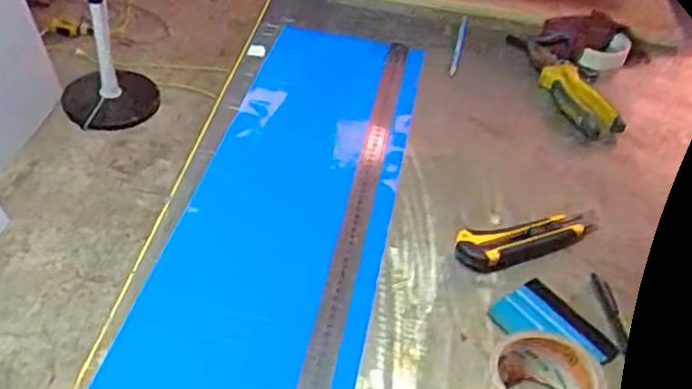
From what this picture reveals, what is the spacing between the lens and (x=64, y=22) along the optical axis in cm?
215.5

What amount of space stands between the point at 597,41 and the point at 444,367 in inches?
22.90

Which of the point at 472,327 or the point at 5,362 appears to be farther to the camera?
the point at 5,362

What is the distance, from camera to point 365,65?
0.96 m

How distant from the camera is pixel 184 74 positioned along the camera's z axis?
2.14 metres

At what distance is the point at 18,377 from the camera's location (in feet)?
4.41

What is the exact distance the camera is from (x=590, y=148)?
800 mm

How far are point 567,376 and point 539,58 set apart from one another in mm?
513

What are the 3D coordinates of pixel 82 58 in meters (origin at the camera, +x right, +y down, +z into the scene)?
(-0.827, -0.426, 2.129)

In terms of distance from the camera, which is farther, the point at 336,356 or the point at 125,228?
the point at 125,228

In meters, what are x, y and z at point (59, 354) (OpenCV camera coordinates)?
(-0.585, 0.327, 1.387)

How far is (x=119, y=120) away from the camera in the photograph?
1.98 m

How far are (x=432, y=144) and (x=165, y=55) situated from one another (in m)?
1.60

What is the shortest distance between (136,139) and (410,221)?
1.36 meters

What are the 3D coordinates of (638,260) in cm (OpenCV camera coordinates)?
(30.2, 6.8, 70.0)

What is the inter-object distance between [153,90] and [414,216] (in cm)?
160.7

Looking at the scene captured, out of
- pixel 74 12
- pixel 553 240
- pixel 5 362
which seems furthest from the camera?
pixel 74 12

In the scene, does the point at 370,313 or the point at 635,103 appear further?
the point at 635,103

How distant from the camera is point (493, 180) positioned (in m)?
0.74

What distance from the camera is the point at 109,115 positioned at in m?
1.99

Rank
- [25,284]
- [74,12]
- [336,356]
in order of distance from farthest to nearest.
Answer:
[74,12] → [25,284] → [336,356]

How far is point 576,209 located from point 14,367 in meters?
1.16

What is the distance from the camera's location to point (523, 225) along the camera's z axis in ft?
2.22
